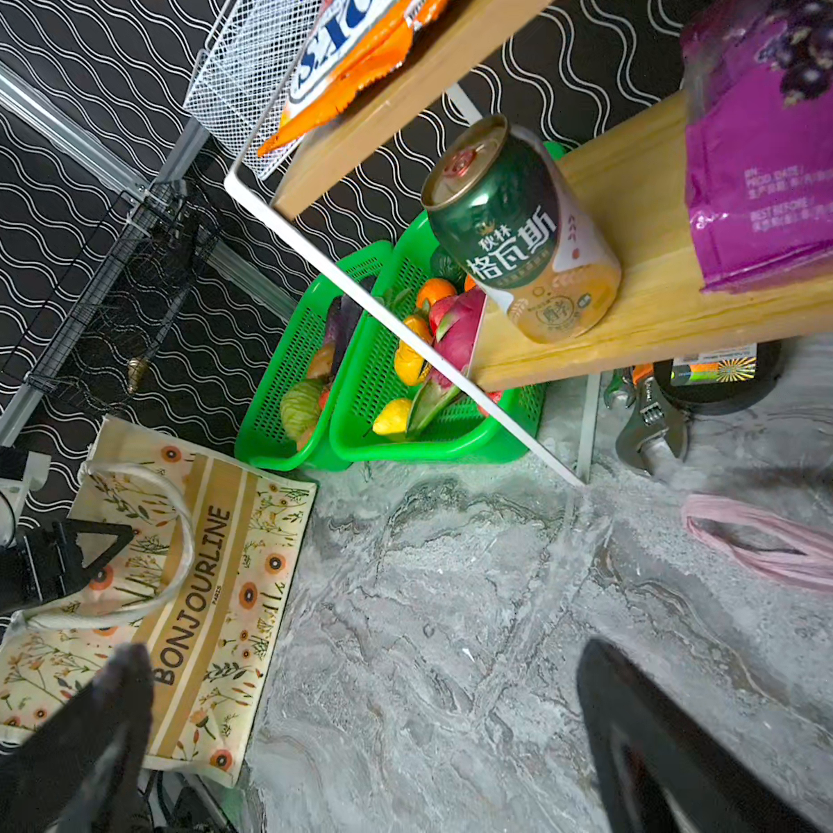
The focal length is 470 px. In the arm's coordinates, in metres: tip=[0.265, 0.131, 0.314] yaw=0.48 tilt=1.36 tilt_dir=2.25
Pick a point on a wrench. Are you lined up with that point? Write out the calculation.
Wrench: at (652, 425)
Going straight down, the gripper lands at: (764, 825)
Error right in the picture ≈ 0.051 m (measured parallel to the ground, though from here the point appears left of the landing spot)
Error up in the picture ≈ 0.227 m
Picture right, in the arm's axes = (cos(yaw), sin(yaw)) = (cos(0.48), sin(0.48)) = (0.887, 0.462)
Picture up, in the arm's axes = (-sin(yaw), cos(yaw)) = (-0.462, 0.887)
Move = error right × picture right + error up × picture up = 0.051 × (0.887, 0.462) + 0.227 × (-0.462, 0.887) = (-0.060, 0.225) m
Target = tip + move = (0.265, 0.131) + (-0.060, 0.225) = (0.205, 0.356) m
Distance to move = √((-0.060)² + 0.225²) = 0.233 m
Lined up (within 0.02 m)? 0.233 ≥ 0.02, so no
